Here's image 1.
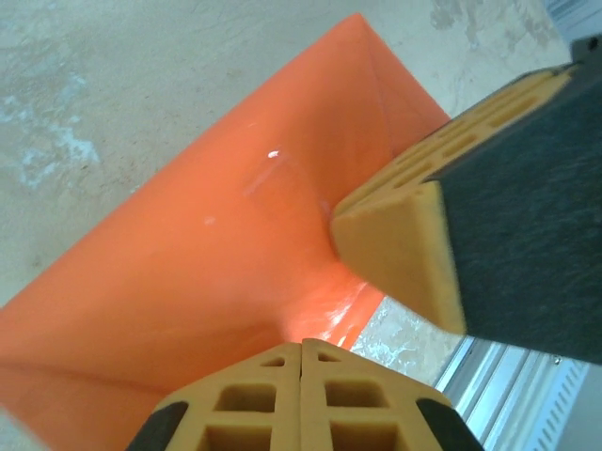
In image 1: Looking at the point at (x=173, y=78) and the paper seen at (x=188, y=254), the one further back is the point at (x=173, y=78).
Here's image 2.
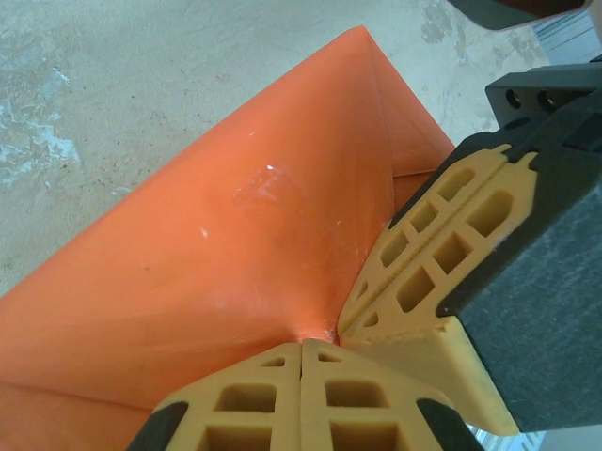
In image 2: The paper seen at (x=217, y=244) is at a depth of 0.084 m.
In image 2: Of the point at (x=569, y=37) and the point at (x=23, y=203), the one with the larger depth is the point at (x=569, y=37).
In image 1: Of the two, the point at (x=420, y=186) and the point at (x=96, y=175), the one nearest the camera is the point at (x=420, y=186).
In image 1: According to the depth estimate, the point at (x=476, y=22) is 0.410 m from the camera.
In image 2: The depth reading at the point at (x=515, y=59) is 0.464 m.
